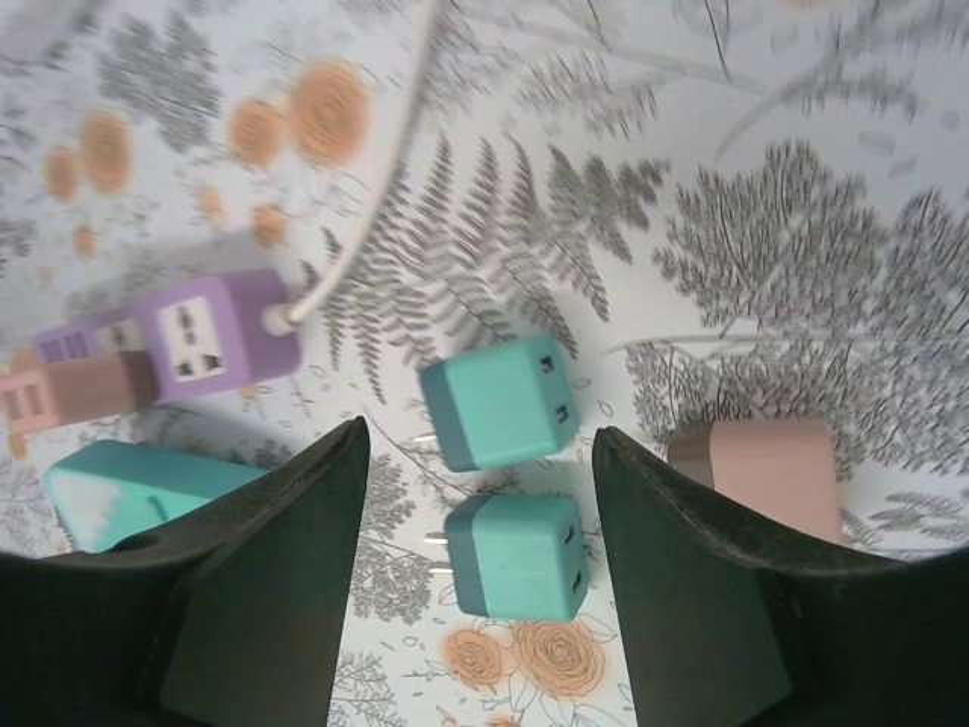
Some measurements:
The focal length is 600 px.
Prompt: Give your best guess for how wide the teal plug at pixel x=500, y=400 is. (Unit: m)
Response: 0.05 m

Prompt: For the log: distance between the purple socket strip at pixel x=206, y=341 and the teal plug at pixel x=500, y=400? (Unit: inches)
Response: 5 in

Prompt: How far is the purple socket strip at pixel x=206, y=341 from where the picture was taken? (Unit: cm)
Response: 25 cm

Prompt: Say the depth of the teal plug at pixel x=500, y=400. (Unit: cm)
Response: 20 cm

